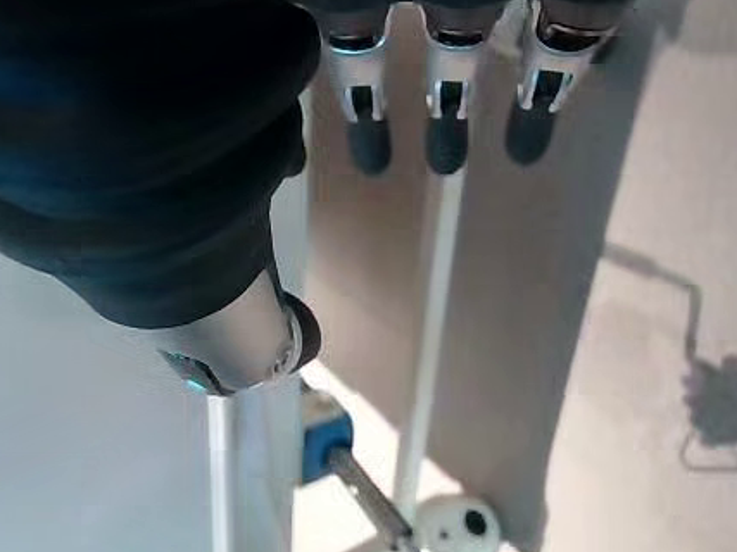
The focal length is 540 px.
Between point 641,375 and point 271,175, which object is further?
point 641,375

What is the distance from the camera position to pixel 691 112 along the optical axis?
54.1 cm

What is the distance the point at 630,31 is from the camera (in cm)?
57.6

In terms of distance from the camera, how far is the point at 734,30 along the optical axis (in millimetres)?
497

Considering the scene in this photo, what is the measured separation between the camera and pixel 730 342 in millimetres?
548

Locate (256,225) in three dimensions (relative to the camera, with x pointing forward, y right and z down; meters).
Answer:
(0.083, -0.017, -0.008)

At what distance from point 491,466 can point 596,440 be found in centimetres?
23.3

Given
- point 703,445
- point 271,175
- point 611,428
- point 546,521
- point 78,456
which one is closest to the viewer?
point 271,175

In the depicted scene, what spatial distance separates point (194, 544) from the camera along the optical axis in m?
0.344

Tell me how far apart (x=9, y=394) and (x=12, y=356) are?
0.019m

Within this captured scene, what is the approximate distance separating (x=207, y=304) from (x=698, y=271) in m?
0.602

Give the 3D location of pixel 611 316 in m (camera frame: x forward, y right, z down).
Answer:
(0.656, 0.299, 0.050)

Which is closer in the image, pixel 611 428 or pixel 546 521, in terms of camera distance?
pixel 611 428

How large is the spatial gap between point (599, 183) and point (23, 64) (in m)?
0.672

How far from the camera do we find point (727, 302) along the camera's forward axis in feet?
1.787

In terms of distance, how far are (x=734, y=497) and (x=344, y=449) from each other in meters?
0.439

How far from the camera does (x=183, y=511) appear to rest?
33.0 cm

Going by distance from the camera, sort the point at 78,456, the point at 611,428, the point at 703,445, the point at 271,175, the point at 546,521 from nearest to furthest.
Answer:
the point at 271,175
the point at 78,456
the point at 703,445
the point at 611,428
the point at 546,521

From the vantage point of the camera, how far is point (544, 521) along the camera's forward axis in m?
0.818

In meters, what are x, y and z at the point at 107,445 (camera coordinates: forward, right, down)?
(0.286, -0.134, 0.088)

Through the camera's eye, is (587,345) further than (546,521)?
No

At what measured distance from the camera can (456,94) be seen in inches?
6.53

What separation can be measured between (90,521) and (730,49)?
631mm
